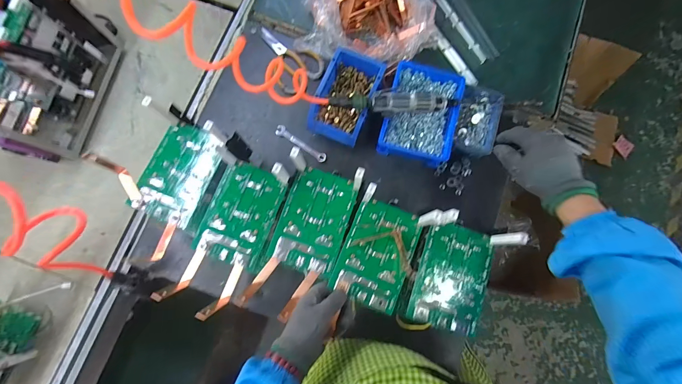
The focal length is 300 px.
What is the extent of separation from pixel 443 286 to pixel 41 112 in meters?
0.82

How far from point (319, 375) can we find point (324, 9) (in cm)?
70.1

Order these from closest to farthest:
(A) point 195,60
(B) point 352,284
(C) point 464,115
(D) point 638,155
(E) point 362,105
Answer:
(A) point 195,60
(B) point 352,284
(E) point 362,105
(C) point 464,115
(D) point 638,155

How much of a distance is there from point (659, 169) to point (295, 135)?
1704 millimetres

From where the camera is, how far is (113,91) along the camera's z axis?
68.5cm

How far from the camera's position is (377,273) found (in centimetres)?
49.1

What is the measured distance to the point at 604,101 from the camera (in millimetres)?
1407

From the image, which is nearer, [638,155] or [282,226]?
[282,226]

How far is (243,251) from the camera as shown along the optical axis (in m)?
0.49

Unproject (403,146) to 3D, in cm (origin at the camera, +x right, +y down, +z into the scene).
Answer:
(13.2, -9.5, 62.8)

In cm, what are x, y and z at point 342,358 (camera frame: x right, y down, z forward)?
(0.3, 26.8, 48.1)

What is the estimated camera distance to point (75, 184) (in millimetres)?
643

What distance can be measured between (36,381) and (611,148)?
2072mm

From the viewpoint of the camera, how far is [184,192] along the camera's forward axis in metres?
0.52

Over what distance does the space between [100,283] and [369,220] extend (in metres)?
0.56

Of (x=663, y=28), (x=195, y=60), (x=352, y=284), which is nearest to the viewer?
(x=195, y=60)

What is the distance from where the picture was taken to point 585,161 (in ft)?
4.53

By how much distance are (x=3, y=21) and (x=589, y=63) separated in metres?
1.90

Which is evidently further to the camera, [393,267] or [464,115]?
[464,115]

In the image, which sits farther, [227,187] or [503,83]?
[503,83]

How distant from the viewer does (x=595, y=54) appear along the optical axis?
1301 mm

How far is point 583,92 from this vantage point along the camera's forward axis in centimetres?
141.6

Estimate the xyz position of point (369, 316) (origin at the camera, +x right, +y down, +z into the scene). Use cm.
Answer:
(6.2, 26.8, 64.5)
